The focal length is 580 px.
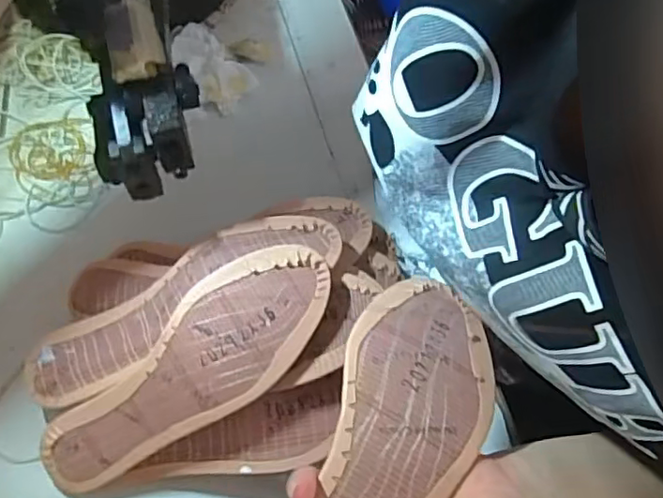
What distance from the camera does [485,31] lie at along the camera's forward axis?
0.23 m

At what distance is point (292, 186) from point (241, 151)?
56mm

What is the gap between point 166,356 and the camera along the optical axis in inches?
14.18

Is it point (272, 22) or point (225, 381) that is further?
point (272, 22)

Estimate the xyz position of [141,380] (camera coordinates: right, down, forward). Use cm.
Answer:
(-12.0, 8.3, 36.6)

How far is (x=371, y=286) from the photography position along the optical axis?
1.345ft

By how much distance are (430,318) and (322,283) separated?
0.276ft

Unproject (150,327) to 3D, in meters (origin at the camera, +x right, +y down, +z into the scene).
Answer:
(-0.120, 0.052, 0.384)

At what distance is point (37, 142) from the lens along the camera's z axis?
510 mm

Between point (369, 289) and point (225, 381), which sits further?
point (369, 289)

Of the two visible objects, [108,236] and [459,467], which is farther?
[108,236]

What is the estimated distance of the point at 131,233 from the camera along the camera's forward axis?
0.49 m

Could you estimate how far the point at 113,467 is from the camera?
1.252ft

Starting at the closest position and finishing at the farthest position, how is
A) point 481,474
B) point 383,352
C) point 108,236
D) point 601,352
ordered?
point 601,352
point 481,474
point 383,352
point 108,236

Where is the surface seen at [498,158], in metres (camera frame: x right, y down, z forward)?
(0.076, -0.041, 0.266)

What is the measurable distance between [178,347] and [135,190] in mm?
101

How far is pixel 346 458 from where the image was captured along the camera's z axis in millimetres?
266

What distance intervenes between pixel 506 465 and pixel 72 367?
284mm

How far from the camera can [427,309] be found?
0.33 m

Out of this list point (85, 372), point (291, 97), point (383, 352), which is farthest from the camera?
point (291, 97)

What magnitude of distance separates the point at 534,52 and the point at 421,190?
0.09m

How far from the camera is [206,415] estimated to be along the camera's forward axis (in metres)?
0.36
